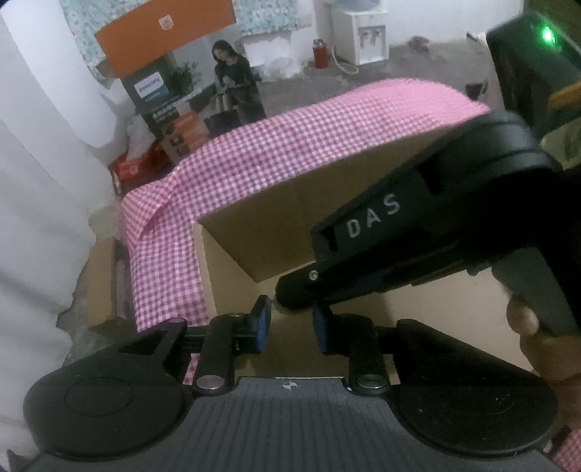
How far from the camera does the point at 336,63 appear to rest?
1.315m

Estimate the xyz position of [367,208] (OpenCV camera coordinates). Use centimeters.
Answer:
(2.3, -1.0, 8.1)

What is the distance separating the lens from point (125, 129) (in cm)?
122.5

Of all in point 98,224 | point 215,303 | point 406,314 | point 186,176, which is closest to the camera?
point 215,303

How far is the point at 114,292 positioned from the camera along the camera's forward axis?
0.639 meters

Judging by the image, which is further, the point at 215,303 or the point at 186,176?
the point at 186,176

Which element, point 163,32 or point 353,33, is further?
point 353,33

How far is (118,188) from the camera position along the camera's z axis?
102.3 cm

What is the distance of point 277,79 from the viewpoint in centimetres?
131.6

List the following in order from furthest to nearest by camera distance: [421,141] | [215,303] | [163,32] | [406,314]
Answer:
[163,32]
[406,314]
[421,141]
[215,303]

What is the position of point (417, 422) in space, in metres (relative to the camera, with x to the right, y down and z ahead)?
(0.026, 0.039, 0.044)

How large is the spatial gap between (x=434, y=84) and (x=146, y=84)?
810mm

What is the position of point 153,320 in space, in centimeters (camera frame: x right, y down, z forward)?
(-14.4, 8.4, 24.9)

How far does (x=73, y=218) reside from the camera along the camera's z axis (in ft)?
2.920

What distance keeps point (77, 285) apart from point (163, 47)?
3.164 feet

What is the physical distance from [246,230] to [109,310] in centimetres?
63.0

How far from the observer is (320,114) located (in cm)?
33.6

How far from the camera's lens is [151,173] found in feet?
3.272

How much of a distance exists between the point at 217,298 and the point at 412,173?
11.9 cm

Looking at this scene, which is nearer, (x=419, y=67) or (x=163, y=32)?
(x=163, y=32)

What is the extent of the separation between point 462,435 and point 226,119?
1059 mm

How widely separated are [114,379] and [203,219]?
5.15 inches

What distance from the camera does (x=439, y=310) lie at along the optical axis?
20.8cm
